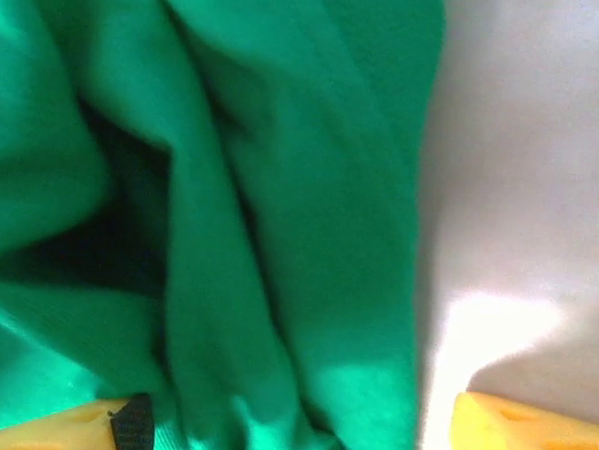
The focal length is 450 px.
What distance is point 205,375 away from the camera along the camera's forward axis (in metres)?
0.10

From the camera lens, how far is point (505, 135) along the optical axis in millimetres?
78

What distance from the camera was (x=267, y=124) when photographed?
85 mm

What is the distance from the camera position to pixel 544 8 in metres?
0.07

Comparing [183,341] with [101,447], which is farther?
[183,341]

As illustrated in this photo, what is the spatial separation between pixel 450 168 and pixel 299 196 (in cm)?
2.9

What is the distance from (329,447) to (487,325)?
46mm

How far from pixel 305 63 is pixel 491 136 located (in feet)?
0.12

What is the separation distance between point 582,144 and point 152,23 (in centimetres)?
7.6

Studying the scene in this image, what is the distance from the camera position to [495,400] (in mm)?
83

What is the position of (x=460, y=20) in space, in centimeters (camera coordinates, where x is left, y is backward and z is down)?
(-2.8, -7.9, -3.5)

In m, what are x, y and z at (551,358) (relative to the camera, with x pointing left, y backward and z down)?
(-0.045, -0.079, 0.024)

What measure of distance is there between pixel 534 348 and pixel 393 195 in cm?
3.8

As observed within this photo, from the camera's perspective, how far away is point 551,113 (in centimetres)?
7.3

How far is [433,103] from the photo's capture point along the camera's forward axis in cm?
8.5

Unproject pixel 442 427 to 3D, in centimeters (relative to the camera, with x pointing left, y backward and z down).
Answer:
(-3.1, -9.6, 4.4)

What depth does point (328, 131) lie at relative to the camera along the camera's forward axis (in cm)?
8.4

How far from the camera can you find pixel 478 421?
79mm

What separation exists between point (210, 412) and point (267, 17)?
8.0cm
